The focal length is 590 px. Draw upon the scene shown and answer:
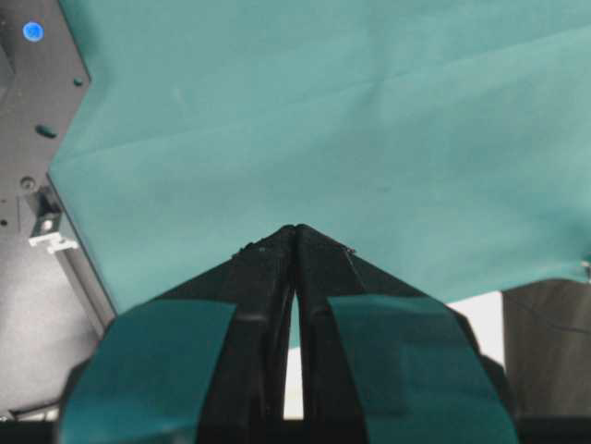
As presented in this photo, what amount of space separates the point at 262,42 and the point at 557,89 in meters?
0.231

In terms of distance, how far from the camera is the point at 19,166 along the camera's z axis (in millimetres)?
387

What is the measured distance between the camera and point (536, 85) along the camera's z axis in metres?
0.442

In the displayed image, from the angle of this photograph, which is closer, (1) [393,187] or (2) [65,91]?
(2) [65,91]

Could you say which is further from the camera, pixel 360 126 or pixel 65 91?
pixel 360 126

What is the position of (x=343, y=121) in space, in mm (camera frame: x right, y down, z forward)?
(41, -70, 426)

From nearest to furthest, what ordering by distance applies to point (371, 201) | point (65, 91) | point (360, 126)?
point (65, 91) < point (360, 126) < point (371, 201)

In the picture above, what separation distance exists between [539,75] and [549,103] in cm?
2.7

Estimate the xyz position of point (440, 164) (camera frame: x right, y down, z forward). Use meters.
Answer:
(0.122, -0.042, 0.462)

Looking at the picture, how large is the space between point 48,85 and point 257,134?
14.0 centimetres

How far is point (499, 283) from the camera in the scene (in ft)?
0.372

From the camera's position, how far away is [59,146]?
15.47 inches

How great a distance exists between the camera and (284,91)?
40.6cm

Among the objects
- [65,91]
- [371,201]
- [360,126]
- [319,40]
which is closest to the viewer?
[65,91]

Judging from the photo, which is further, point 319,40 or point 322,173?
point 322,173

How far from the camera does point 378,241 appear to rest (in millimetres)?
488

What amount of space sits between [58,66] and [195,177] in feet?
0.393

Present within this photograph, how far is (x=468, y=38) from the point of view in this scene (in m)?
0.412

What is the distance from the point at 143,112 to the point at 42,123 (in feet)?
0.210

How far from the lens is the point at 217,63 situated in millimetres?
387

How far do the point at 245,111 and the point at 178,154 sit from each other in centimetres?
5.6

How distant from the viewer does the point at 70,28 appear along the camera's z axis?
0.346 m

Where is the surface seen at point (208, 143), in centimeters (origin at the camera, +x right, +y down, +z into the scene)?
(-5.5, -5.2, 41.5)
